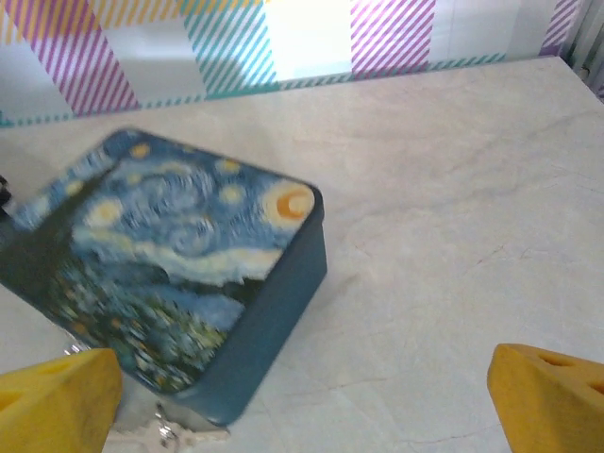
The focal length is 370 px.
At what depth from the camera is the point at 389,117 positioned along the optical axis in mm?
360

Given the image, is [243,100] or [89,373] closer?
[89,373]

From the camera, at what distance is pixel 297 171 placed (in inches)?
12.95

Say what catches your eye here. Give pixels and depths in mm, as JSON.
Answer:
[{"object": "key", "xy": [166, 431], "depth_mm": 209}]

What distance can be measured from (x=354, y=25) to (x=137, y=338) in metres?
0.374

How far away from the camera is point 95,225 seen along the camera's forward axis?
212 millimetres

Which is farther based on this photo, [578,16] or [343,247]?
[578,16]

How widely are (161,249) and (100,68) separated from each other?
335 mm

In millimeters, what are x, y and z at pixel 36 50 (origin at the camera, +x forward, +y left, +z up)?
(403, 287, 195)

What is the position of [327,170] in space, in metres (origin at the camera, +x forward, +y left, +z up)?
(0.324, -0.026, 0.050)

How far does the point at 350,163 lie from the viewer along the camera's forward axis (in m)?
0.326

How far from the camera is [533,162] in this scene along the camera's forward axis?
0.982ft

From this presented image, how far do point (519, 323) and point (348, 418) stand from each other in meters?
0.117

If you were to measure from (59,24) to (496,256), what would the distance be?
46.8 cm

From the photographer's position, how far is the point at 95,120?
42.8 centimetres

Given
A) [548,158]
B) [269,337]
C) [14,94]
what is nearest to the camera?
[269,337]

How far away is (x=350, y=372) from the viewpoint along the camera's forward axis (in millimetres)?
216

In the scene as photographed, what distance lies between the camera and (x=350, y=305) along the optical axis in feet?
0.796
